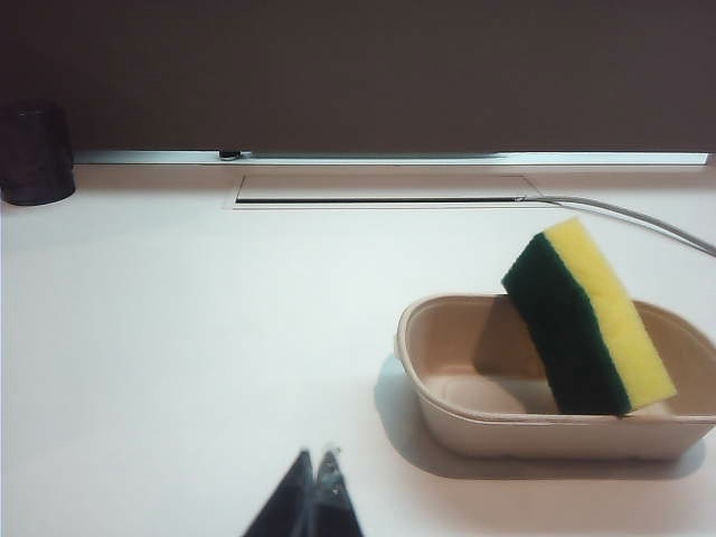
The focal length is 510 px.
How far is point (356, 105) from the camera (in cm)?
65.1
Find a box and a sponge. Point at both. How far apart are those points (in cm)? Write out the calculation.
Box: pixel (446, 387), depth ≈ 33.0 cm
Sponge: pixel (566, 326), depth ≈ 27.9 cm
Difference in the image plane ≈ 7.3 cm
Depth difference = 33.0 − 27.9 = 5.1 cm
Total distance = √(difference in the image plane² + depth difference²) = √(7.3² + 5.1²) = 8.9 cm
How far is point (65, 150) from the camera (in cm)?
57.9
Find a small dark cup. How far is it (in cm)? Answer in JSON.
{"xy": [35, 153], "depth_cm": 54.7}
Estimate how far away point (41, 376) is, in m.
0.329
